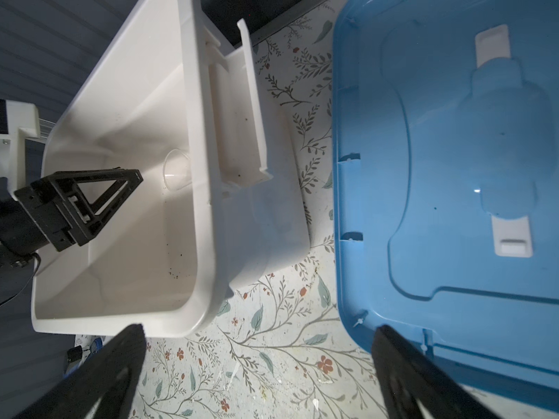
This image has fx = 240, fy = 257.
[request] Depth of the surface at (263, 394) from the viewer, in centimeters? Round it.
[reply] About 28 cm.
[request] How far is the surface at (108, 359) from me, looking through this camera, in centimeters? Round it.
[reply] Approximately 7 cm.
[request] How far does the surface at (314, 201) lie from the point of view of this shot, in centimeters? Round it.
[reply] 27 cm from the camera.
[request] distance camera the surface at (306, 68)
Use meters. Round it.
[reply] I'd estimate 0.29 m.
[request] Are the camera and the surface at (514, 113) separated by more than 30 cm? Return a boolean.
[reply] false
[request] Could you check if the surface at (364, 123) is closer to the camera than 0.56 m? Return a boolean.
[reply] true
